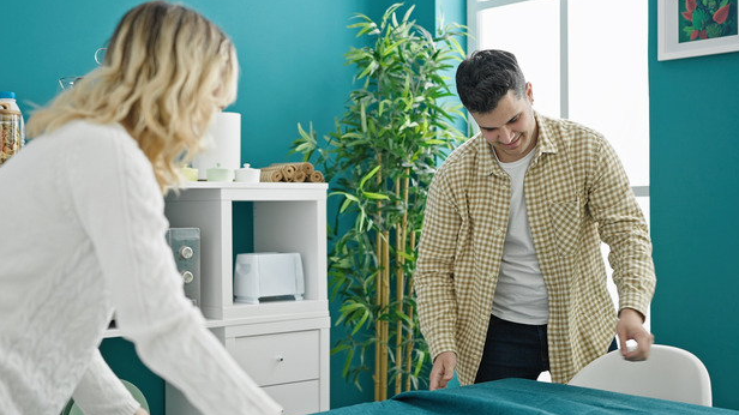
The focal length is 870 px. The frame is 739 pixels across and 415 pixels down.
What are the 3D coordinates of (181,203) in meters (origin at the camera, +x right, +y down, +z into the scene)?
(-0.73, -0.02, 3.38)

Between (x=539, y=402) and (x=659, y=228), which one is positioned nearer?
(x=539, y=402)

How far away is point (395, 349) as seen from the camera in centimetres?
404

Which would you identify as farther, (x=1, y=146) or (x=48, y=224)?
(x=1, y=146)

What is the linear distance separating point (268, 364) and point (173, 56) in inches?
85.8

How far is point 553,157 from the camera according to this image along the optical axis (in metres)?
2.39

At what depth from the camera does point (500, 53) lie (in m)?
2.33

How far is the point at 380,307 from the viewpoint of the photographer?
3.82 m

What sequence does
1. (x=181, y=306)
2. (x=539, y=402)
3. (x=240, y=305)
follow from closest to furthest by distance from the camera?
(x=181, y=306) → (x=539, y=402) → (x=240, y=305)

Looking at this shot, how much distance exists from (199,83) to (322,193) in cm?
221

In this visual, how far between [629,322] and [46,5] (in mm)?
2376

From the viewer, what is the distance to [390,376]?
13.4ft

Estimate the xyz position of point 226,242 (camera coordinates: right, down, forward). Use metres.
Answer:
(-0.52, 0.13, 3.16)

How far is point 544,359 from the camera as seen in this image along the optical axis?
7.73 feet

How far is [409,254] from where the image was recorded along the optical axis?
3.79 metres

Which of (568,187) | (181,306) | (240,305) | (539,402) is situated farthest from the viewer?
(240,305)

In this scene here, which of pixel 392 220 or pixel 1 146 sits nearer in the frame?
pixel 1 146

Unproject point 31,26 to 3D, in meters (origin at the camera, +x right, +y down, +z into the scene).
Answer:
(-1.25, -0.67, 3.20)

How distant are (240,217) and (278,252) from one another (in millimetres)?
276

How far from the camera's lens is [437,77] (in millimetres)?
3829

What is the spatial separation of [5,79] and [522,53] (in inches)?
91.8

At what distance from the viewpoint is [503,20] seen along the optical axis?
4.26 meters

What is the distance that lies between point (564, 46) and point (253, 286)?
72.3 inches
